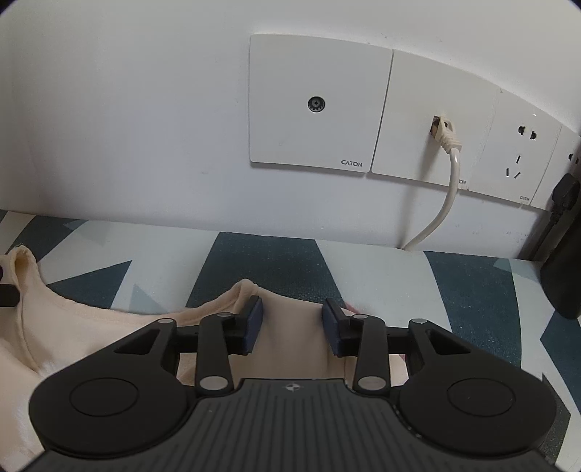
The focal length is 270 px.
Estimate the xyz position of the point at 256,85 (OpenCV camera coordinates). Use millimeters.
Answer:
(-23, -102, 157)

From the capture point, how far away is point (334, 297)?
182 millimetres

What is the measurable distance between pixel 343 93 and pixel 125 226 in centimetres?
21.4

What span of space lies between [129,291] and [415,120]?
235 mm

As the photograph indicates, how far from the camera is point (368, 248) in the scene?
218 millimetres

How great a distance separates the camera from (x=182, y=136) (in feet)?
0.608

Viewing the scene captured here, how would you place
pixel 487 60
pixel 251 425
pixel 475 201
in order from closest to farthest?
pixel 251 425
pixel 487 60
pixel 475 201

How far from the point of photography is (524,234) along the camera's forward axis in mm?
208

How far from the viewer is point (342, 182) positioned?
200 mm

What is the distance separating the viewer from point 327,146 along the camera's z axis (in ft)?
0.594

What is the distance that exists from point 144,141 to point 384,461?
0.239 meters

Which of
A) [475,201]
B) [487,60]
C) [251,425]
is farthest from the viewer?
[475,201]

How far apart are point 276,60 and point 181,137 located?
0.301ft

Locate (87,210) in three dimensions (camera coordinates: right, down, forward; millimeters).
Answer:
(-230, -35, 241)

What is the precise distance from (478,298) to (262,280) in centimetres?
17.5

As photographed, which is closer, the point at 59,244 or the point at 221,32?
the point at 221,32

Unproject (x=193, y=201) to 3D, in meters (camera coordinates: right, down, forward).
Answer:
(-0.085, -0.035, 0.224)

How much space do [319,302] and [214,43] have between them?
18.8 cm

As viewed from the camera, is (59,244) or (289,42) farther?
(59,244)

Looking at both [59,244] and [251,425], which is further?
[59,244]

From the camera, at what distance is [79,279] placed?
172 mm

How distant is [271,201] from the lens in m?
0.217

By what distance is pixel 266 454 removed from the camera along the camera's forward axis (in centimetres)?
3.6
